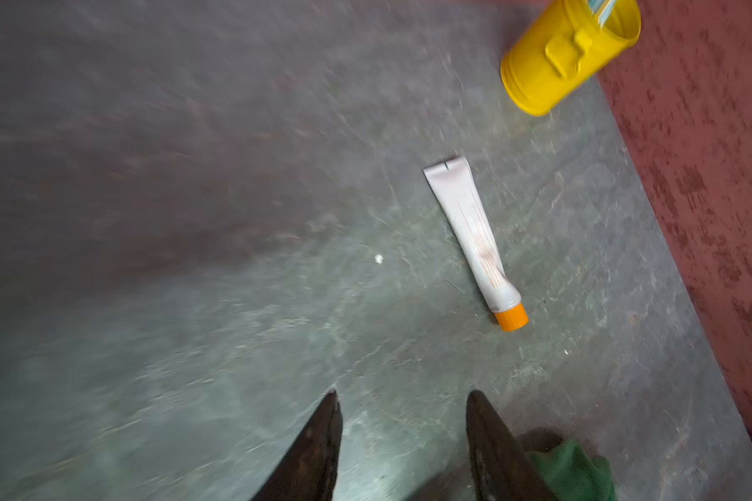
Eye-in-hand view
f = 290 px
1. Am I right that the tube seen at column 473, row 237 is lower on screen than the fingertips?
No.
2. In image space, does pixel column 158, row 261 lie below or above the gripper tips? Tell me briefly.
Pixel column 158, row 261 appears above the gripper tips in the picture.
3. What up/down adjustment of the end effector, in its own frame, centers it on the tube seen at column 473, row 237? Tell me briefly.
It's 3.4cm down.
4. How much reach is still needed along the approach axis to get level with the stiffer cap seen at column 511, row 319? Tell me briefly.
The stiffer cap seen at column 511, row 319 is 15.1cm ahead.
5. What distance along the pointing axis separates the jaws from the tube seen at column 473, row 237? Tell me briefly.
Roughly 19.2cm.
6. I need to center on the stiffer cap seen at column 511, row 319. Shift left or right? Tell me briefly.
Should be right.
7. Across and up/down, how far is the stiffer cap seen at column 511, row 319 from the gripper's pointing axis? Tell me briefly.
The gripper should go 10.2cm right and 9.6cm down.
